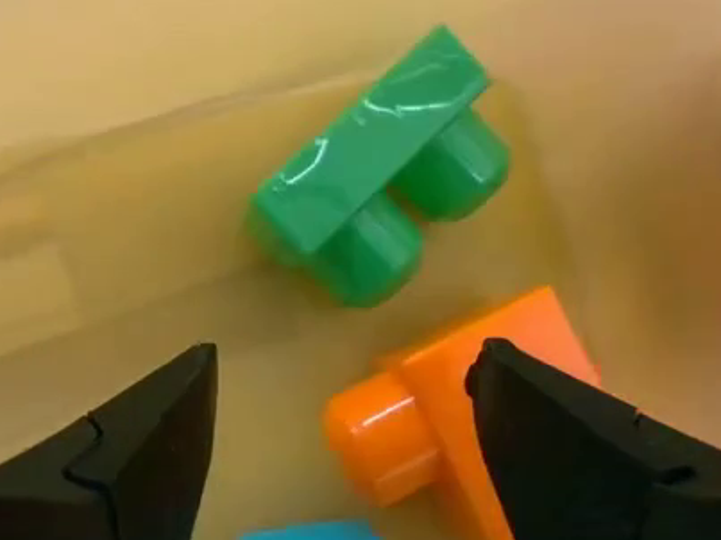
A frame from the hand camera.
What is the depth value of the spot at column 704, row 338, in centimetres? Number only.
17.5
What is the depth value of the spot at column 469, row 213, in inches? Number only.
5.9
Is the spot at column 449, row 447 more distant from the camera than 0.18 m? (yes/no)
No.
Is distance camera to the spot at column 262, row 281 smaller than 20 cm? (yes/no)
Yes.
